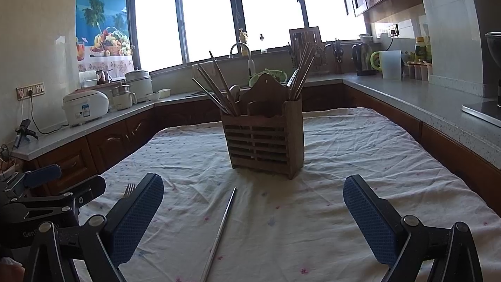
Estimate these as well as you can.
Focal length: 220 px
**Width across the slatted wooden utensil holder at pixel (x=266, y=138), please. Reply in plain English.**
Close to 158 mm.

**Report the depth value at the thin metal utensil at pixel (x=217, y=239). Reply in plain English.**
I'd estimate 240 mm.

